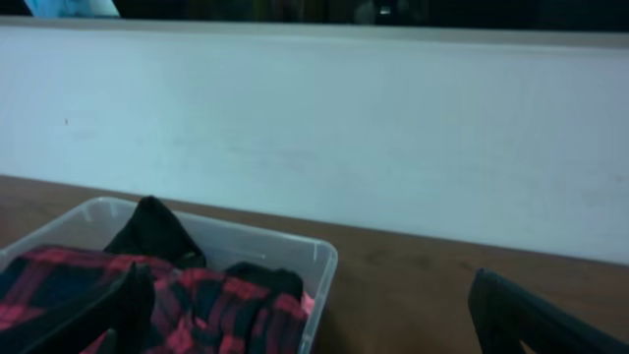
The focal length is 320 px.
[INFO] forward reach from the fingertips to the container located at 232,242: 11.1 in.
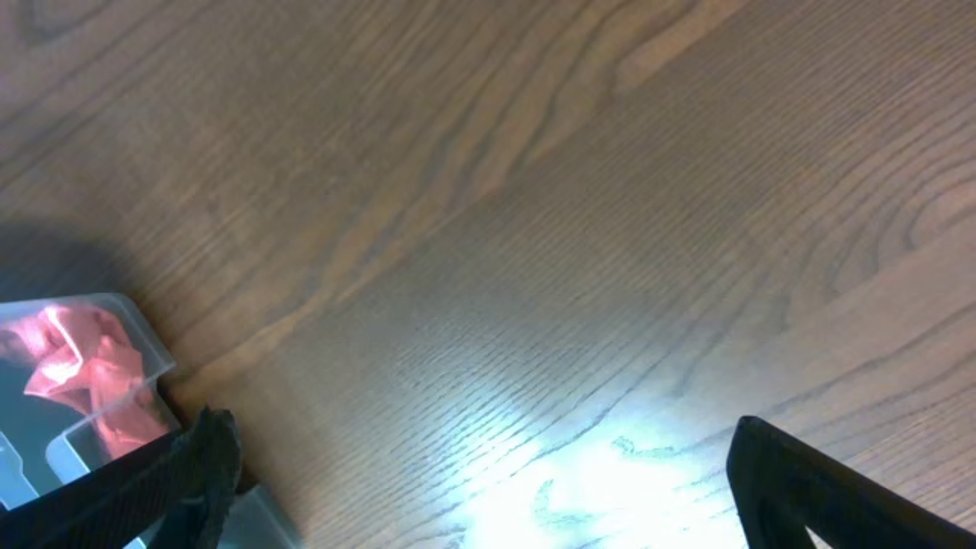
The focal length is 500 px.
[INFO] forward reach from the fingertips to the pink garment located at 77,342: 6.7 in.
